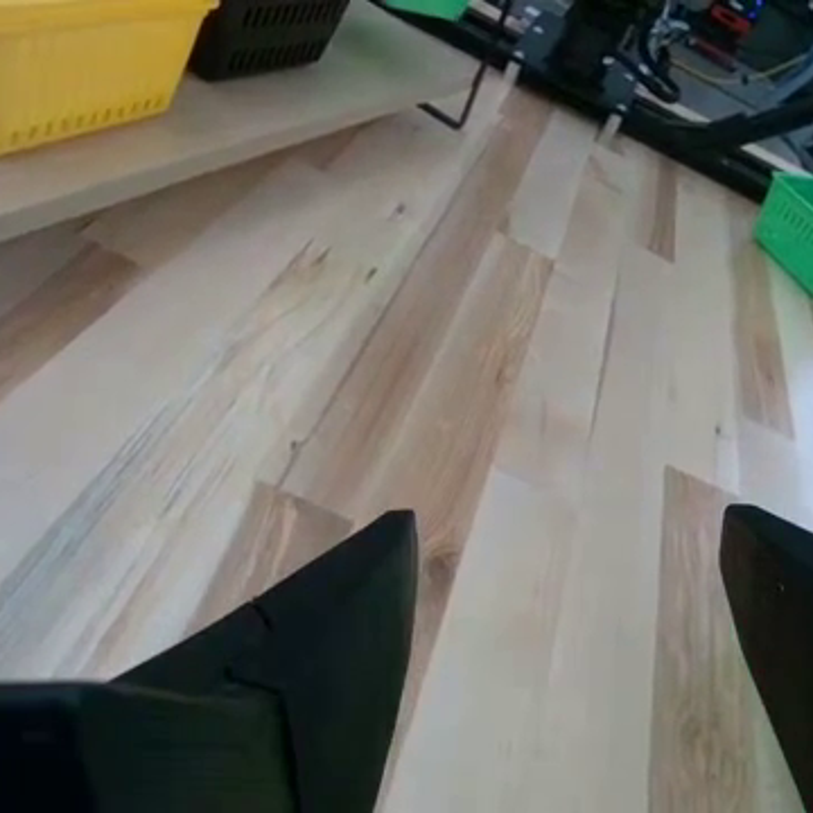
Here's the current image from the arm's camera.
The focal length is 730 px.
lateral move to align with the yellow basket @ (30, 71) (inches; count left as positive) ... +6.9
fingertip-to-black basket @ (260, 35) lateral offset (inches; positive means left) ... +5.3
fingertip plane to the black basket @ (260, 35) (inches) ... 12.4
